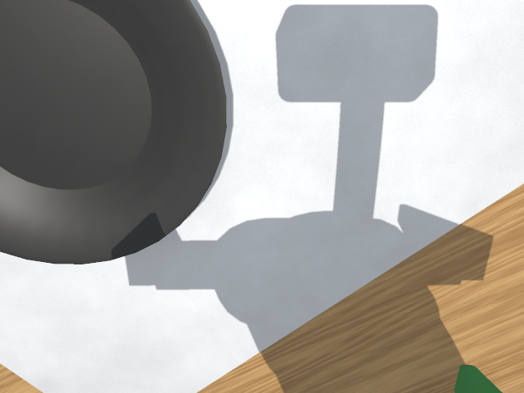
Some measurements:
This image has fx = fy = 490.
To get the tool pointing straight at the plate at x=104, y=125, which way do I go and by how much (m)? Left 0.06 m, then up 0.00 m
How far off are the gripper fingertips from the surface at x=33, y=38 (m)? About 0.18 m
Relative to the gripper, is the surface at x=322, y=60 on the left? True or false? False
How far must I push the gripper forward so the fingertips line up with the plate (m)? About 0.15 m
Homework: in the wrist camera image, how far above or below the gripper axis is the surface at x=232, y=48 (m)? Up 0.04 m
